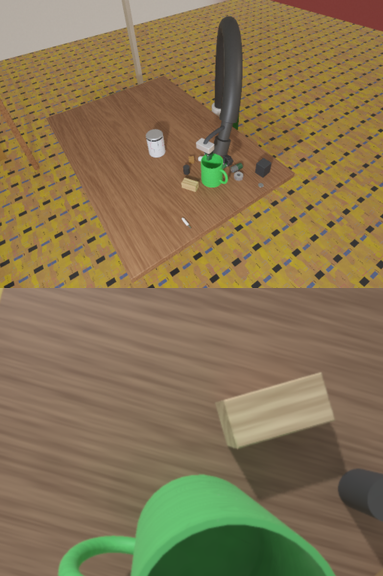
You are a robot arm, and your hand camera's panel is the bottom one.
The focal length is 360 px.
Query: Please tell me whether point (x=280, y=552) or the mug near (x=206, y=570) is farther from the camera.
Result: The mug near (x=206, y=570) is the more distant one.
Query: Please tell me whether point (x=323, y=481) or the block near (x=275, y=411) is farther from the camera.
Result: Point (x=323, y=481) is the more distant one.
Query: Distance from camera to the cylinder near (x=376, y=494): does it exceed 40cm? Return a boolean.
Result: False
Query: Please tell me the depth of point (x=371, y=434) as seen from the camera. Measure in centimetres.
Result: About 26.1cm from the camera.
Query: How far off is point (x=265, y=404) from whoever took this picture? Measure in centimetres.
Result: The camera is 22.1cm from point (x=265, y=404).
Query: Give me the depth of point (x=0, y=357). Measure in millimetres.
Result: Its depth is about 230mm.
